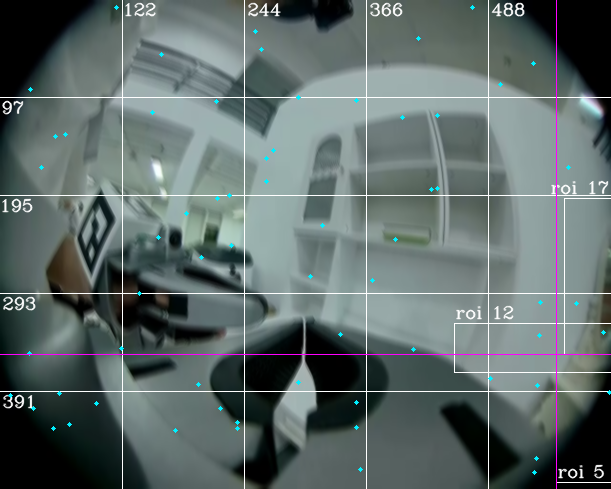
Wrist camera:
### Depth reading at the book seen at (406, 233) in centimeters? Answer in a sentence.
The book seen at (406, 233) sits 42.7 cm from the camera.

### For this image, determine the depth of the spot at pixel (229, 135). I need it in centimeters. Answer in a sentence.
The camera sees the spot at pixel (229, 135) at a depth of 164.2 cm.

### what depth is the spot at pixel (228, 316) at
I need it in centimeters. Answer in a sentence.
From the viewpoint of this photo, the spot at pixel (228, 316) is 10.1 cm away.

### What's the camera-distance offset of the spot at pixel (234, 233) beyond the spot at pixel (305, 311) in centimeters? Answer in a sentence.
The distance from the camera to the spot at pixel (234, 233) exceeds that to the spot at pixel (305, 311) by 418.2 cm.

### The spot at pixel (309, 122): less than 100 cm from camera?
nope

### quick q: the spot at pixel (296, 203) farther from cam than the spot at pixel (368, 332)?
yep

